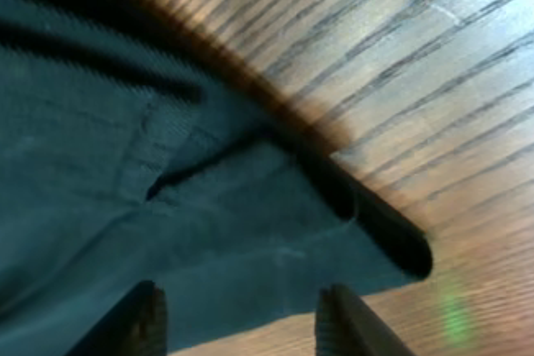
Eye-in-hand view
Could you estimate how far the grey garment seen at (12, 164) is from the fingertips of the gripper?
approx 8.0 cm
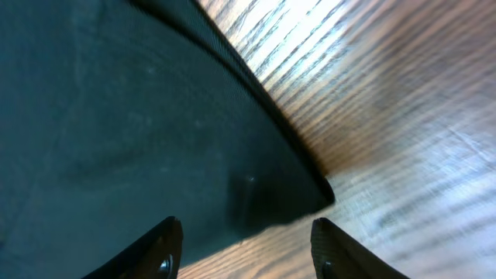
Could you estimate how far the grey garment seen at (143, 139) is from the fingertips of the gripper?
approx 8.2 cm
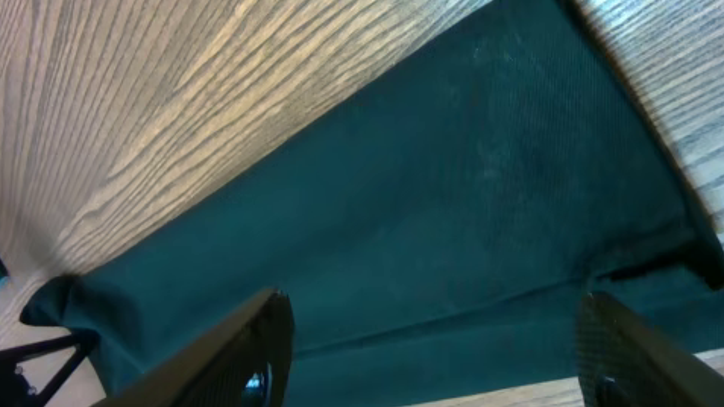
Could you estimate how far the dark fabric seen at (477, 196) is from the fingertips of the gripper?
approx 13.0 cm
